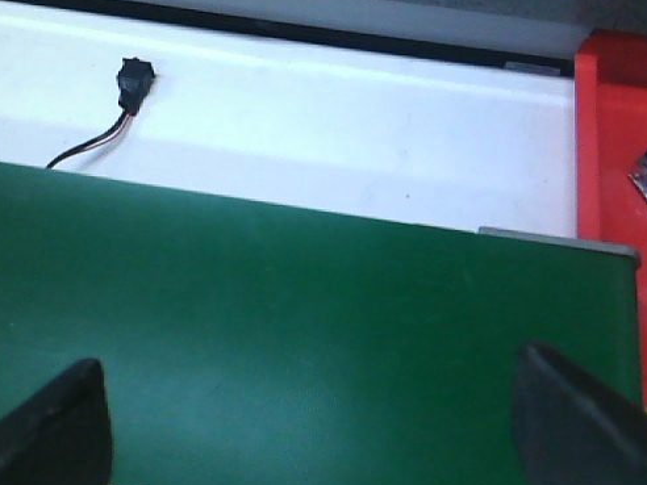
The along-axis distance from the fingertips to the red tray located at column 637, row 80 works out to 13.9 in.
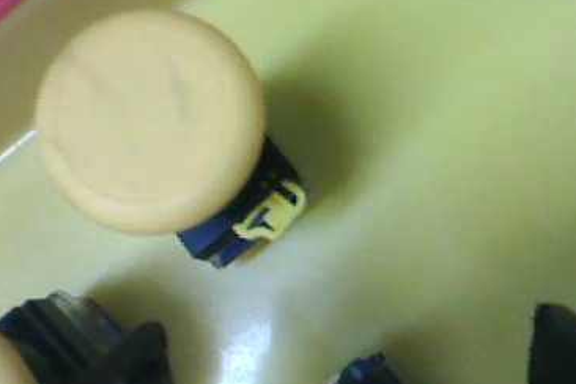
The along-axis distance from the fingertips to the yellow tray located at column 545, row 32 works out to 4.2 in.
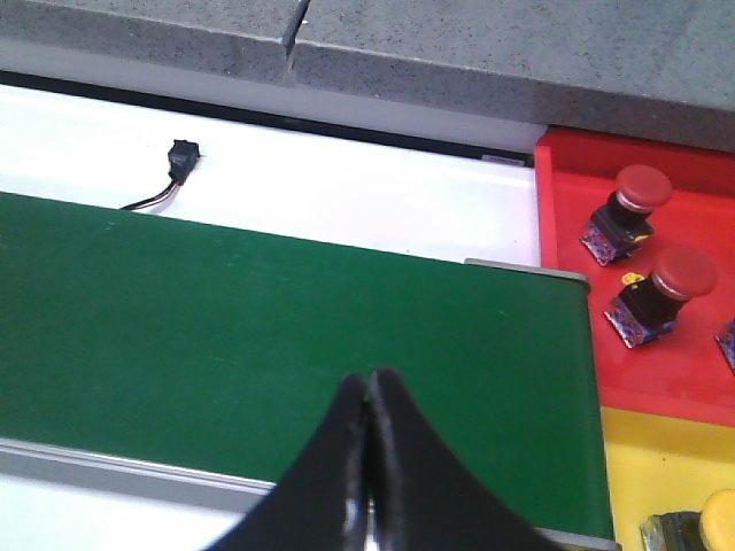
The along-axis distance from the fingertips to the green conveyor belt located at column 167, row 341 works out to 6.9 in.
